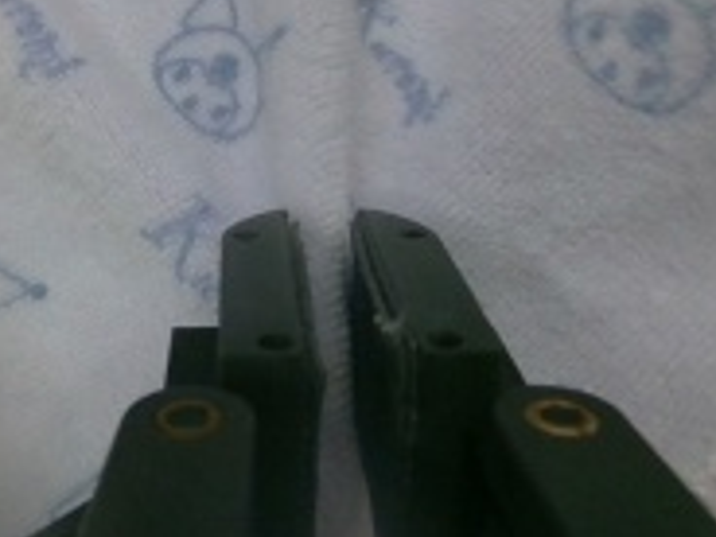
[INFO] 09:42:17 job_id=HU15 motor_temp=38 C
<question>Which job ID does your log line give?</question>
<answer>HU15</answer>
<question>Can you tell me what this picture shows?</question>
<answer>My two dark gripper fingers are over a whitish cloth printed with blue cartoon faces and lettering, with a raised ridge of the fabric running between them.</answer>
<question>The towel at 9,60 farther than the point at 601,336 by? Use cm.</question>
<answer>2.7 cm</answer>
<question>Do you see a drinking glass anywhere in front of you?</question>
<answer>No, there isn't one.</answer>
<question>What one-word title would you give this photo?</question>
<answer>Fabric</answer>
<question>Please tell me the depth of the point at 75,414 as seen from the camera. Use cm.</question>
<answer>11.6 cm</answer>
